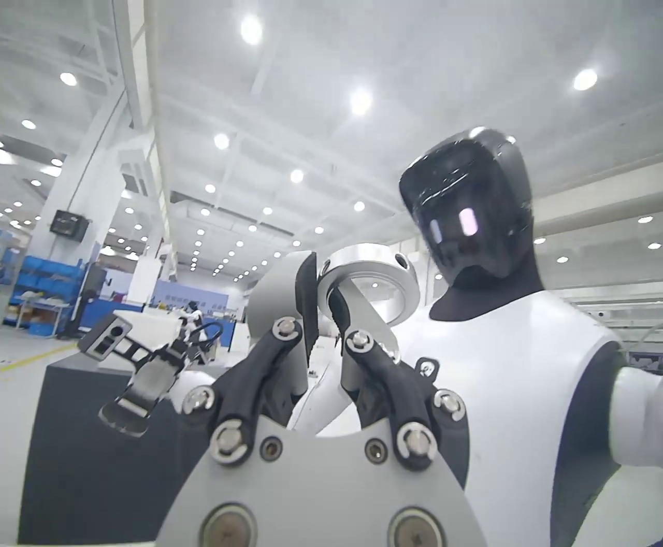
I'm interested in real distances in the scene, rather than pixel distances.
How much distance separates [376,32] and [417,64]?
0.73m

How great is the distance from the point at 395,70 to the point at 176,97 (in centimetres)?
397.6

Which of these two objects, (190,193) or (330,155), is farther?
(190,193)

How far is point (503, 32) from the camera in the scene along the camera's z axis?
9.276ft

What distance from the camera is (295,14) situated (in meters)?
3.10

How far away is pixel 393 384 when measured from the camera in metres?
0.07

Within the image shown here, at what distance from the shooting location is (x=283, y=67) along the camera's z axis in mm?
3763

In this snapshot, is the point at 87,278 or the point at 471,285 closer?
the point at 471,285

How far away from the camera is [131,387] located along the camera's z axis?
13.43 inches

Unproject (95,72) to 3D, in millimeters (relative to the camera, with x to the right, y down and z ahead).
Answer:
(-4140, -3711, 4022)

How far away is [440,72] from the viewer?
3440mm

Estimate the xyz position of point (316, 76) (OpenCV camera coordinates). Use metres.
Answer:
(-0.110, -3.189, 3.813)

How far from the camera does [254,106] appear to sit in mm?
4446

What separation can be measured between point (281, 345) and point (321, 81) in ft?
16.24

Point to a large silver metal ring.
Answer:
(367, 278)

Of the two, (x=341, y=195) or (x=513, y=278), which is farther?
(x=341, y=195)

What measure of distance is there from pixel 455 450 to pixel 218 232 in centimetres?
867.9

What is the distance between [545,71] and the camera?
3097 millimetres
